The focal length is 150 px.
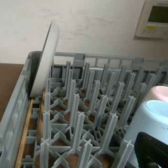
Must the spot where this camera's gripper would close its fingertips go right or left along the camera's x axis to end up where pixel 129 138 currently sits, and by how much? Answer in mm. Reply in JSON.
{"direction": "right", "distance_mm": 82}

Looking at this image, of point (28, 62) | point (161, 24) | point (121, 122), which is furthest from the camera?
point (161, 24)

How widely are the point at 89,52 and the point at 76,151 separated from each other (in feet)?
1.503

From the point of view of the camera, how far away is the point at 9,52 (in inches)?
21.70

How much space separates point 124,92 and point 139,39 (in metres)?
0.341

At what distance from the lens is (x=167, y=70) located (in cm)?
53.5

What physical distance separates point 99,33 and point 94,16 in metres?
0.073

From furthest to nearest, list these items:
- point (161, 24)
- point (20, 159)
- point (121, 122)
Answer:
1. point (161, 24)
2. point (121, 122)
3. point (20, 159)

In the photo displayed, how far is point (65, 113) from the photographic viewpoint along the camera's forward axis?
352 millimetres

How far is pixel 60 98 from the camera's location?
39.0 centimetres

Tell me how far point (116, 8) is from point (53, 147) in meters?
0.542

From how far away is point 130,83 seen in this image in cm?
43.1

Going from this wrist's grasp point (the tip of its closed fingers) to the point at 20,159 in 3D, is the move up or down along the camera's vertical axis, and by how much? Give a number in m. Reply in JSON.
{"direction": "down", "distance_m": 0.084}

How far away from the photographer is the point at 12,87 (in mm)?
434

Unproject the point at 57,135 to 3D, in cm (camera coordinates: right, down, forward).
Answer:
(-5.0, 9.6, 28.1)

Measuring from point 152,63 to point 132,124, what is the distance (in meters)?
0.355

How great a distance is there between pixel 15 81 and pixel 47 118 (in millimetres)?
296

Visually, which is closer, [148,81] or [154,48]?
[148,81]

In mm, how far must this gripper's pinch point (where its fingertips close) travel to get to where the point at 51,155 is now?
188

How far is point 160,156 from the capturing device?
3.10 inches

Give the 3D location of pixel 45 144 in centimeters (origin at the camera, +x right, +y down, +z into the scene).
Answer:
(-4.7, 7.3, 17.8)

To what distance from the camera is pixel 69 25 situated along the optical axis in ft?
1.894

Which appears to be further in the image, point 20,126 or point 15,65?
point 15,65

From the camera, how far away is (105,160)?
279 millimetres

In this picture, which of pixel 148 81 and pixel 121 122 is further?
pixel 148 81

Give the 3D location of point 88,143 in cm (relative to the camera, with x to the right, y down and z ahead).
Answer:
(0.5, 7.3, 19.0)

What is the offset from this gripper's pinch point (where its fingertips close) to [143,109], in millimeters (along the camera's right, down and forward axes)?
(95, 0, 128)
